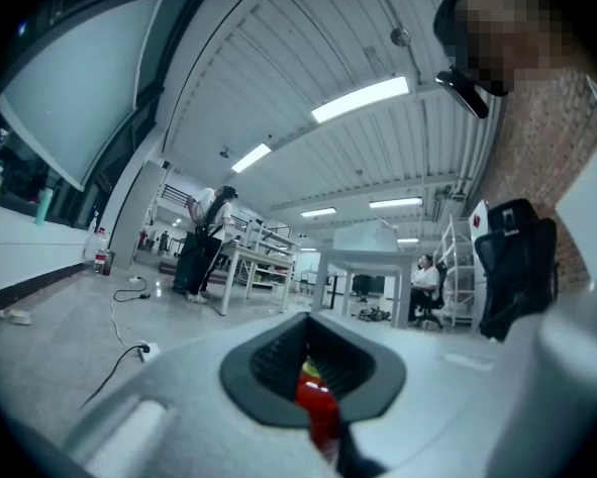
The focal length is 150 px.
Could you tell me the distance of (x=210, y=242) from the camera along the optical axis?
5.207ft

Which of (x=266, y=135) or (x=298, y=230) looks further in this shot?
(x=298, y=230)

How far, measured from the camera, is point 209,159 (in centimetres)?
307.9

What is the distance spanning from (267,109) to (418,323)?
4.034 meters

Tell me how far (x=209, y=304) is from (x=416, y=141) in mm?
3707

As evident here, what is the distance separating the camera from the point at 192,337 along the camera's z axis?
2.560ft

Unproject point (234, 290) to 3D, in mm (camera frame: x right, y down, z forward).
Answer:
(-1272, 1031, 2841)

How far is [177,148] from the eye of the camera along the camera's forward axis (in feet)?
8.905

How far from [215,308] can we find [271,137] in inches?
108.62

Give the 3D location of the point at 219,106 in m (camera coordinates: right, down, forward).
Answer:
(-1.258, -2.101, 1.813)

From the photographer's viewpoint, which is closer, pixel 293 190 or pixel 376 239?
pixel 376 239

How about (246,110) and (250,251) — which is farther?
(246,110)

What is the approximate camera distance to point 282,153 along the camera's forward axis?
2642 millimetres

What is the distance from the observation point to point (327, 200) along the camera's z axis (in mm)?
3808

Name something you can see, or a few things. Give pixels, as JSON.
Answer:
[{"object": "extinguisher", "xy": [316, 401]}]

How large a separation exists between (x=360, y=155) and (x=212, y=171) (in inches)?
140.23

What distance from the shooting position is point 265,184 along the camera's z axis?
385.9 cm

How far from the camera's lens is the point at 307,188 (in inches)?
147.72
